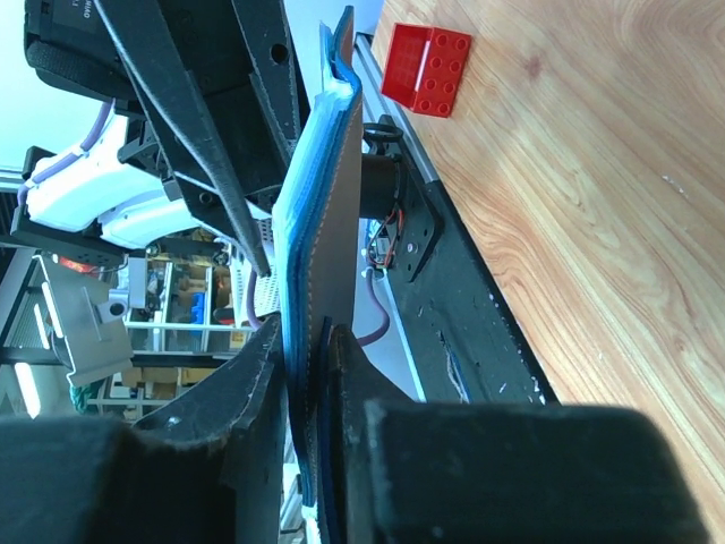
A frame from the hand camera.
Input: i need the depth for pixel [249, 215]
Round it.
Output: roughly 18 cm
Input: Depth reading at pixel [666, 414]? Round it.
Output: roughly 21 cm
Input: Which one is deeper in the image, pixel [680, 118] or pixel [403, 278]?
Output: pixel [403, 278]
Input: depth from camera for pixel [187, 320]
Round it.
Output: roughly 472 cm
